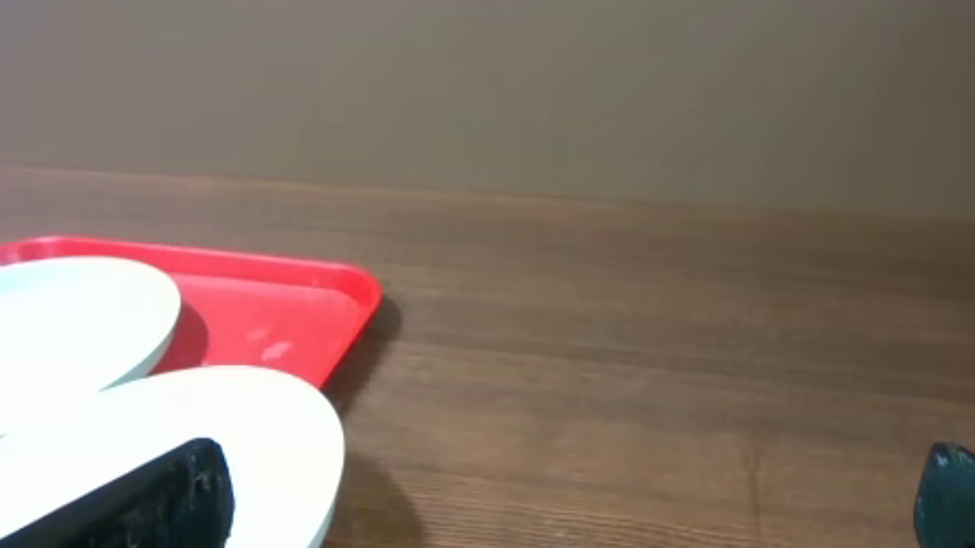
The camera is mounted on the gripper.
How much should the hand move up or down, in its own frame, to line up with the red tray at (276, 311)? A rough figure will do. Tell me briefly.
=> It's 17 centimetres down in the gripper's frame.
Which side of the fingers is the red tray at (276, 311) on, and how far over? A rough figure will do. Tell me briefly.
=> 19 centimetres left or so.
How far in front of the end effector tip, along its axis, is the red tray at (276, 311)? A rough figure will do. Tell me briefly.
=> 31 centimetres along the approach axis.
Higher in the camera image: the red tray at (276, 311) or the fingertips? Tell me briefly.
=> In the camera image, the red tray at (276, 311) appears higher than the fingertips.
